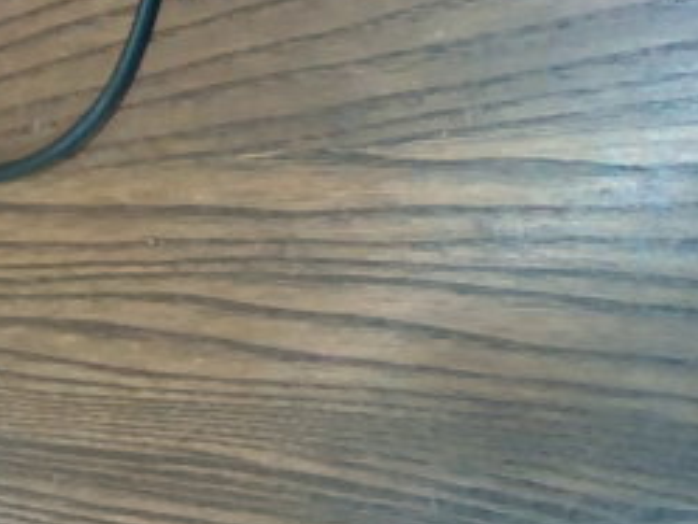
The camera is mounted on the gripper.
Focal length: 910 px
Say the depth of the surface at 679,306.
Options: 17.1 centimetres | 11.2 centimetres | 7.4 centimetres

17.1 centimetres

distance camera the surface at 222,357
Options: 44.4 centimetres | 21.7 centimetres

21.7 centimetres

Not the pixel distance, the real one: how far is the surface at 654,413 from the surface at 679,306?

2.1 centimetres

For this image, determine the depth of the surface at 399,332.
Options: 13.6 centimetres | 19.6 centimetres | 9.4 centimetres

19.6 centimetres

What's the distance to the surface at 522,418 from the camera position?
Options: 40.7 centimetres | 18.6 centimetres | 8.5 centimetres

18.6 centimetres

